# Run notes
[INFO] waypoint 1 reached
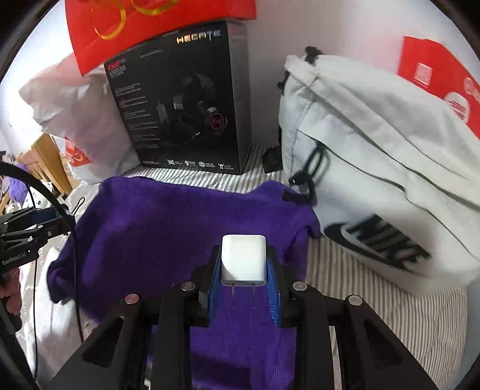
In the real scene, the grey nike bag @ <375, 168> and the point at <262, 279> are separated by 0.13 m, point to point.
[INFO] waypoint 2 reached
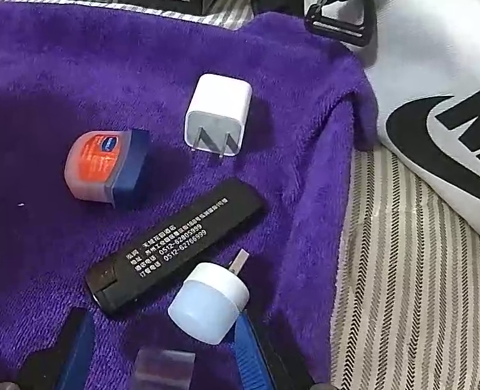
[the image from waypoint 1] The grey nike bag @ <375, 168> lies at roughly 0.13 m from the camera.
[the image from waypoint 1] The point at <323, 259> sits 0.20 m from the camera.
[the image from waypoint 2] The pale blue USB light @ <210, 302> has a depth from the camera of 0.13 m.
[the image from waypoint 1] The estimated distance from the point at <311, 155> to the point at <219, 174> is 0.18 m.
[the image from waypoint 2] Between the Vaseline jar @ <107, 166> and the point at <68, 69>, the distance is 0.10 m.
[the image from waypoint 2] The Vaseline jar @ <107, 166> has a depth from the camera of 0.15 m.
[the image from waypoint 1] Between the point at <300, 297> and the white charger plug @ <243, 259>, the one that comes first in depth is the point at <300, 297>.
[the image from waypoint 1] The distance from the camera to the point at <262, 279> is 0.10 m.
